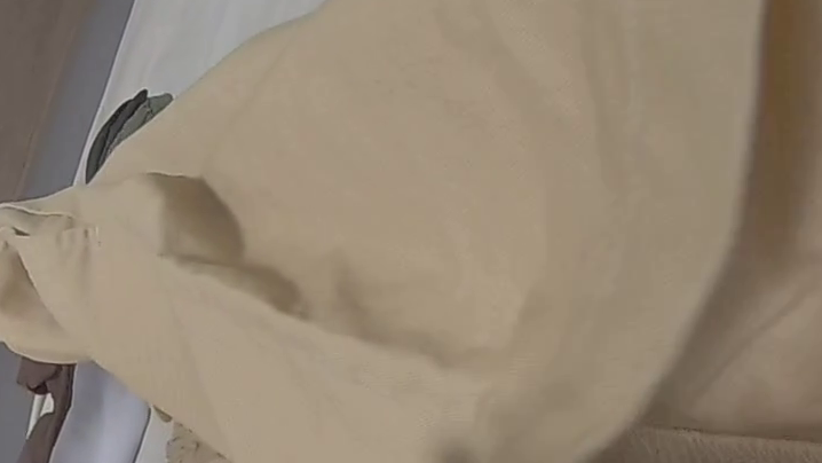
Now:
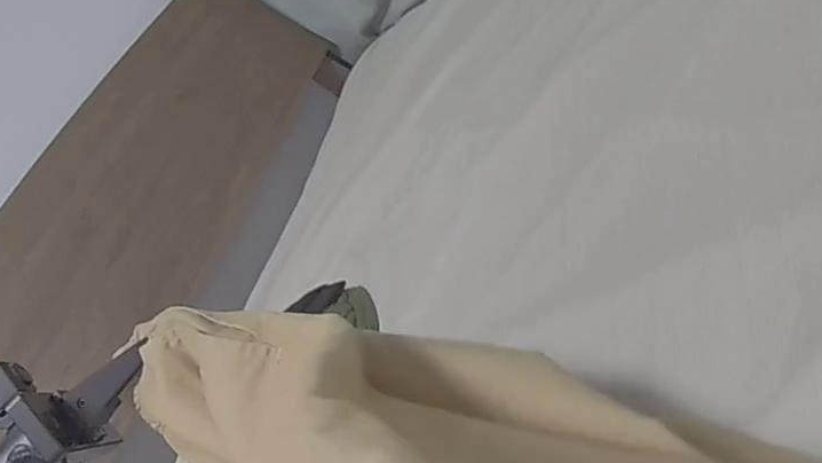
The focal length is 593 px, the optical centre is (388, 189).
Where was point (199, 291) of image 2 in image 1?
[34, 159]
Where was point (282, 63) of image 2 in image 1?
out of view
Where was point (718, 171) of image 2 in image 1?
out of view
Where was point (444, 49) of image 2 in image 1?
out of view
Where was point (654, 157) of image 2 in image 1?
out of view
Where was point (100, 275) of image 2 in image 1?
out of view
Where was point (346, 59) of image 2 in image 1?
out of view
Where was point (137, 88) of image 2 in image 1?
out of view
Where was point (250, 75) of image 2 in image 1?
out of view
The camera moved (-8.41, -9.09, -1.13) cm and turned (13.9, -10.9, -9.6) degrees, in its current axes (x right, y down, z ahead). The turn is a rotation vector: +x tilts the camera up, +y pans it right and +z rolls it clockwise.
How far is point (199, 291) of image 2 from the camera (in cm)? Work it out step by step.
Match in image 1: (34, 159)
Lens distortion: too large to triangulate
Depth: about 110.5 cm
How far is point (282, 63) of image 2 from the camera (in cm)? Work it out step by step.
Match in image 1: out of view, so can't triangulate
Depth: about 143.7 cm
